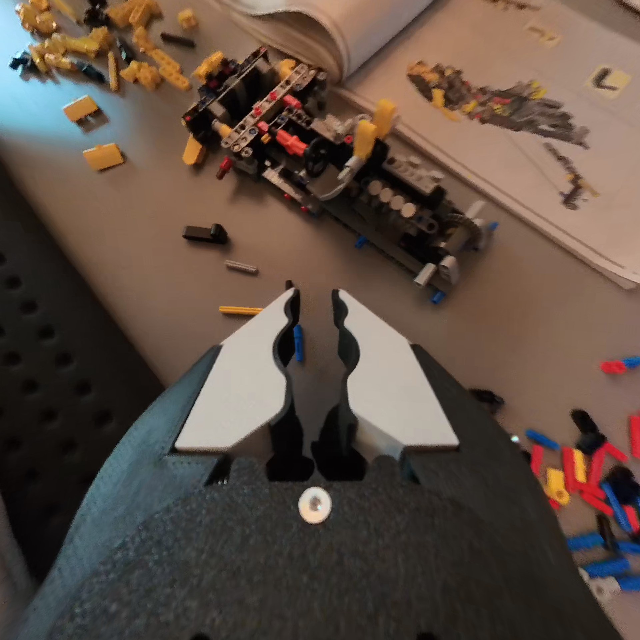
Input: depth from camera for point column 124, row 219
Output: 20.3 centimetres
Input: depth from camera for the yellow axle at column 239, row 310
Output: 18.0 centimetres
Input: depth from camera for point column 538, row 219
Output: 19.1 centimetres
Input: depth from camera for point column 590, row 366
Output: 17.0 centimetres
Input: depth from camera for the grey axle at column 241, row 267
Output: 18.8 centimetres
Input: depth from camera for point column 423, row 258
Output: 17.6 centimetres
